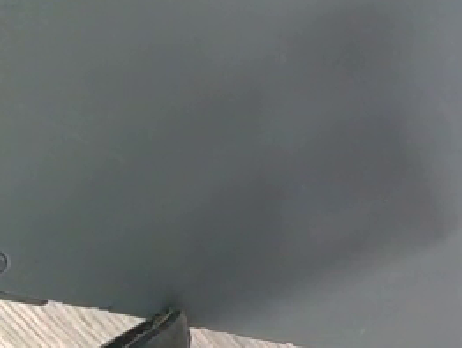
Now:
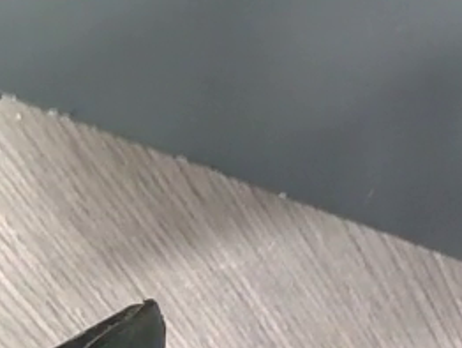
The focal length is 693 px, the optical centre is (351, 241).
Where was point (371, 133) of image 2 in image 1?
[359, 284]
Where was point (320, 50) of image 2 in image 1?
[317, 226]
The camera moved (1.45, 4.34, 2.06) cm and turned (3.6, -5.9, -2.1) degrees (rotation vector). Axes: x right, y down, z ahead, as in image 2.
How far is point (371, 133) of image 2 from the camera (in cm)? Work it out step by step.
In image 1: (359, 284)
Lens distortion: small
Without the rotation = (359, 284) rotated by (-3.6, 5.9, 2.1) degrees = (429, 330)
Disparity in y = 330 - 133 = 197 px
Pixels from centre = 330 - 241 = 89 px
Depth = (focal length × move down - pixels from centre × move ahead) / disparity = (693 × 4.34 - 89 × 2.06) / 197 = (3007.62 - 183.34) / 197 = 2824.28 / 197 = 14.3 cm
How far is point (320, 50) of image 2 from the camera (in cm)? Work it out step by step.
In image 1: (317, 226)
Lens distortion: small
Without the rotation = (317, 226) rotated by (-3.6, 5.9, 2.1) degrees = (388, 270)
Disparity in y = 270 - 50 = 220 px
Pixels from centre = 270 - 241 = 29 px
Depth = (focal length × move down - pixels from centre × move ahead) / disparity = (693 × 4.34 - 29 × 2.06) / 220 = (3007.62 - 59.74) / 220 = 2947.88 / 220 = 13.4 cm
